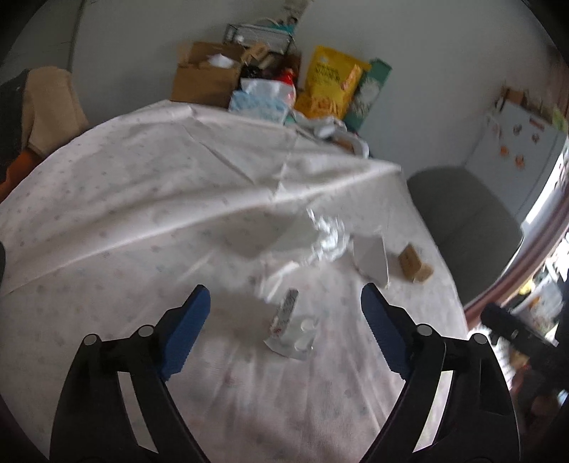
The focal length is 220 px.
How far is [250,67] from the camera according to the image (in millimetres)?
637

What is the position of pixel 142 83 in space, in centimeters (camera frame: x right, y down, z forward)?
(-73.5, -74.7, 76.4)

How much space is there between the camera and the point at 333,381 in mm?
130

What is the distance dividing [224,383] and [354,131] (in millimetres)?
929

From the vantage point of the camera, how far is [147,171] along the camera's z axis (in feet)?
0.74

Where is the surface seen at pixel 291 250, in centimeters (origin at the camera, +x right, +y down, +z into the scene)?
(0.6, 1.8, 18.0)

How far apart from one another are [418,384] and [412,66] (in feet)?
3.75

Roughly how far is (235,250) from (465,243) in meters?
0.63

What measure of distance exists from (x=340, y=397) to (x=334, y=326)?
2.47 inches

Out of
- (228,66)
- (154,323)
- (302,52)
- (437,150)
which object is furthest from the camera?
(437,150)

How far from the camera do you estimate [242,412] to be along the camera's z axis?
99 mm

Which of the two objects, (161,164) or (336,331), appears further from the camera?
(161,164)

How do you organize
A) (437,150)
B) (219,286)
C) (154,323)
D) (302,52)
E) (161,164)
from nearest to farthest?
(154,323) → (219,286) → (161,164) → (302,52) → (437,150)

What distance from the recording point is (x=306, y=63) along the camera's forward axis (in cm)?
73.7

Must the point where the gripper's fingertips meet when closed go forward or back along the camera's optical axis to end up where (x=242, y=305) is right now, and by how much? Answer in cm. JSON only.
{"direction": "forward", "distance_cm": 2.6}

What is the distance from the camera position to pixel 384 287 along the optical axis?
21.5cm

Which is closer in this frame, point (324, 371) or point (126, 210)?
point (324, 371)

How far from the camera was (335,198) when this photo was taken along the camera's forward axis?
319 millimetres

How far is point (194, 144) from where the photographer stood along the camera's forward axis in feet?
1.00

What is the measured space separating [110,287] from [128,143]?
24.7 cm

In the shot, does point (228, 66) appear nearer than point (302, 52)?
Yes

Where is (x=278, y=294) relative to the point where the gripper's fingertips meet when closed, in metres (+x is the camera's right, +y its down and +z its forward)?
(-0.005, 0.019, 0.044)

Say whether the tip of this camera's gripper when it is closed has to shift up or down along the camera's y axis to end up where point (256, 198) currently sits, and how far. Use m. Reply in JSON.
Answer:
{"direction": "up", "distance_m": 0.067}

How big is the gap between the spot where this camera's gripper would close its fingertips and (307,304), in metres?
0.06

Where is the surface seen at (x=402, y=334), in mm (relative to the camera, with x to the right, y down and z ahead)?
(45, 40, 68)

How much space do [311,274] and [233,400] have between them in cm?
13.0

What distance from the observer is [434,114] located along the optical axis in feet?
2.59
